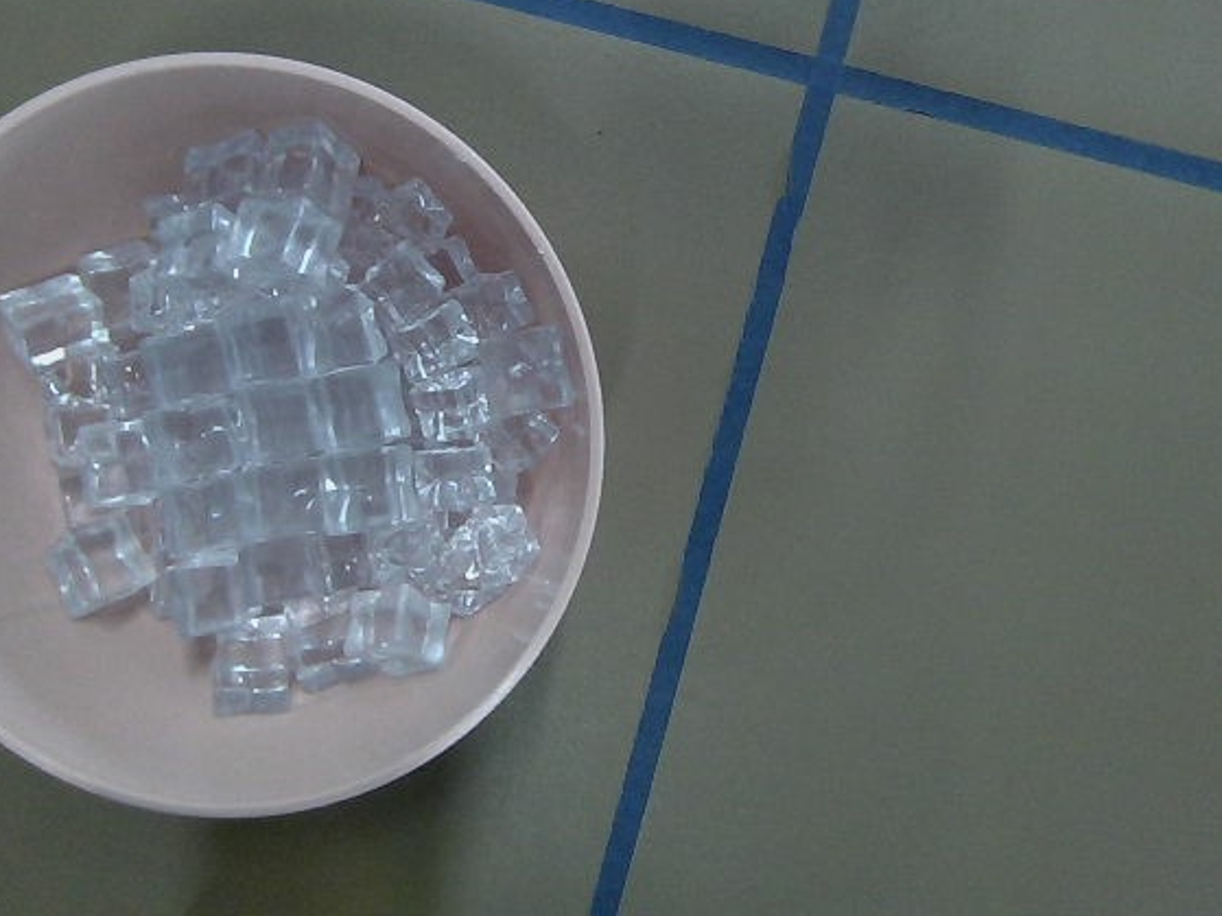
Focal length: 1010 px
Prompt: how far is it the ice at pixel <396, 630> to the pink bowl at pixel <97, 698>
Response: Approximately 8.9 centimeters

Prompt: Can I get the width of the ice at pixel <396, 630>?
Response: Approximately 3.0 centimeters

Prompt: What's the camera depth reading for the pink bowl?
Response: Approximately 30.0 centimeters

